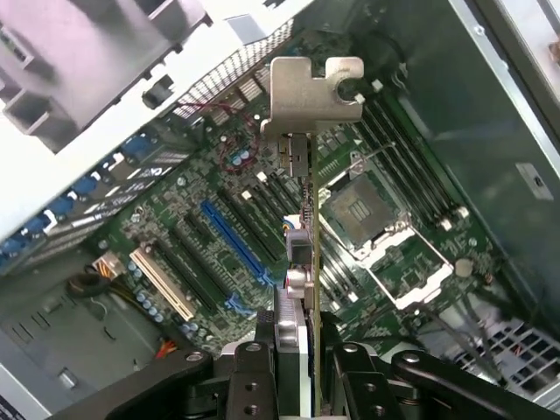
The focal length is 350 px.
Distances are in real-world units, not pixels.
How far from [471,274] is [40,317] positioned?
387 mm

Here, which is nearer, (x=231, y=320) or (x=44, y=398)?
(x=44, y=398)

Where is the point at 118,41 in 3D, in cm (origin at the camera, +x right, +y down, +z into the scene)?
(-15.4, -16.5, 32.7)

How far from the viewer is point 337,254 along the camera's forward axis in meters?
0.35

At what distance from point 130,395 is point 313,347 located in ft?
0.20

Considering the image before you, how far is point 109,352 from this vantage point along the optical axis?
281 mm

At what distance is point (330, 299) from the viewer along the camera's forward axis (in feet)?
1.15

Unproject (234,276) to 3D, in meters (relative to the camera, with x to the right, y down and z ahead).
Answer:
(-0.045, 0.063, 0.347)

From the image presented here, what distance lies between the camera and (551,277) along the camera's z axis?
0.30 metres

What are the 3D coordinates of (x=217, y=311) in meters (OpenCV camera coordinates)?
(-0.063, 0.099, 0.351)

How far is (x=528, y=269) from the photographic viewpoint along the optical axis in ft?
1.07

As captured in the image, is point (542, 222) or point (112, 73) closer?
point (542, 222)

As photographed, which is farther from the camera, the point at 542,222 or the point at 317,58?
the point at 317,58

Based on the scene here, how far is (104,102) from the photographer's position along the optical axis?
335 millimetres

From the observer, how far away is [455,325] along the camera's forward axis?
1.221 feet

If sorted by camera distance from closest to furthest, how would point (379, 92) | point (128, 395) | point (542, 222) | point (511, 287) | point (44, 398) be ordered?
1. point (128, 395)
2. point (44, 398)
3. point (542, 222)
4. point (379, 92)
5. point (511, 287)

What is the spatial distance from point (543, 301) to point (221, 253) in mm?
322

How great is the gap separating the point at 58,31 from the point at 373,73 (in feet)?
0.99

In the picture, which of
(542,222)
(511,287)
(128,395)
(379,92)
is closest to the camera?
(128,395)

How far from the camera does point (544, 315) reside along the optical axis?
343 millimetres

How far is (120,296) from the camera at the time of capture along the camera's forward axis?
1.109ft

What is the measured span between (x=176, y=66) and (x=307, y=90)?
103 millimetres

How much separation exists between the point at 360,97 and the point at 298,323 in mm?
242
